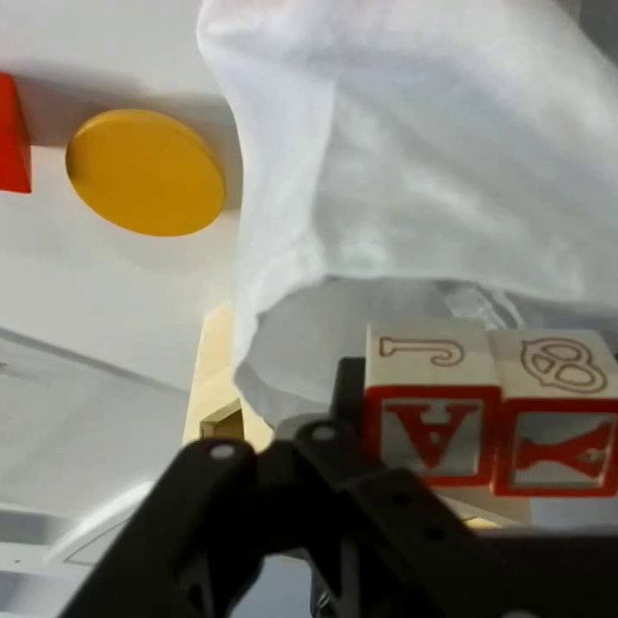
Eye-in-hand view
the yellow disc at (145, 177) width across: 2.7 in.
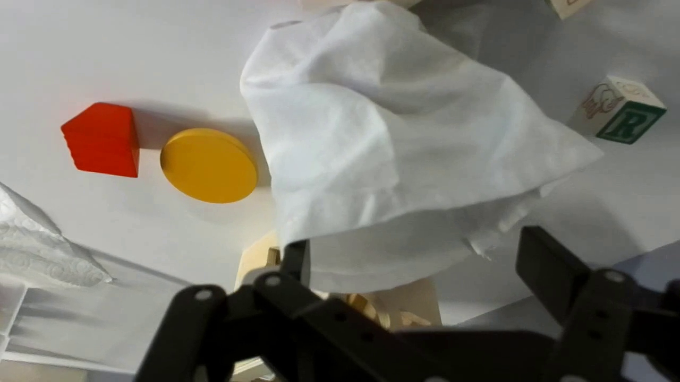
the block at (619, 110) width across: 1.8 in.
